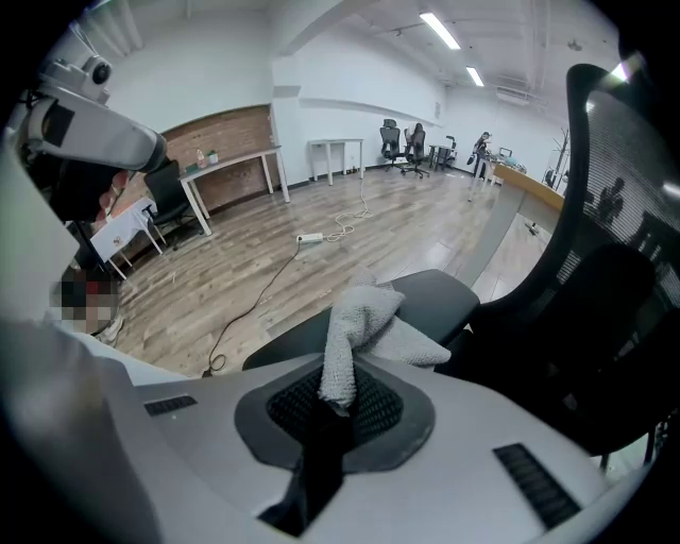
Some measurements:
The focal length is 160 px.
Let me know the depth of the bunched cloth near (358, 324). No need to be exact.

about 4 inches

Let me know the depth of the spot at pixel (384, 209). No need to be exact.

about 70 inches

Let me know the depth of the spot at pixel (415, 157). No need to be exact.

about 109 inches

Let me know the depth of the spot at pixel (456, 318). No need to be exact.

about 5 inches

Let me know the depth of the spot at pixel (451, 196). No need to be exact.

about 88 inches

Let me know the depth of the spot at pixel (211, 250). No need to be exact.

about 54 inches

